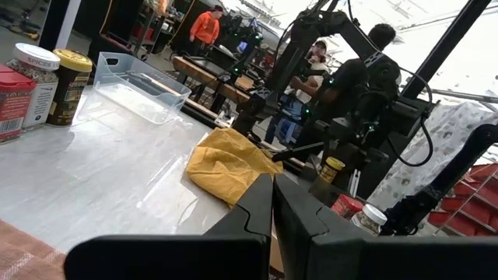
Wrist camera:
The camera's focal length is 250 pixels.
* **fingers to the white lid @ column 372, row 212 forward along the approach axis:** 299 millimeters
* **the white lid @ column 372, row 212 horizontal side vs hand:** right
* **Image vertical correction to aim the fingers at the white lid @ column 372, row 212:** down
